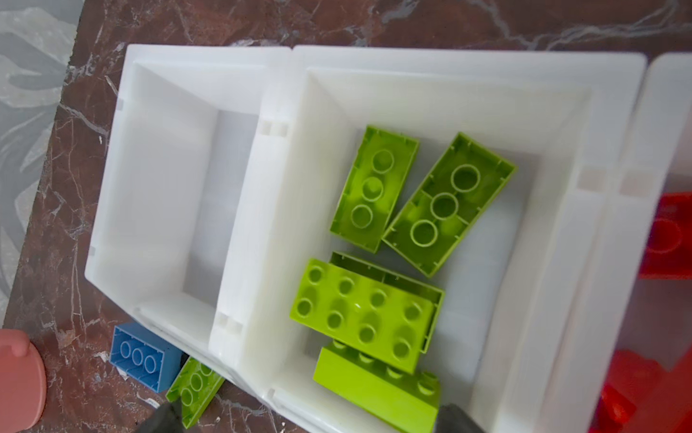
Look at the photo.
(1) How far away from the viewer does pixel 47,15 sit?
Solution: 36.6 cm
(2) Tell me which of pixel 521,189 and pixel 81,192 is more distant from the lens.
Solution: pixel 81,192
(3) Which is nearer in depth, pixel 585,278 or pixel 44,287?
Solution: pixel 585,278
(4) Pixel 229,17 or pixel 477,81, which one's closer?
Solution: pixel 477,81
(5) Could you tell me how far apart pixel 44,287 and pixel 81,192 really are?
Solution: 12.2 cm
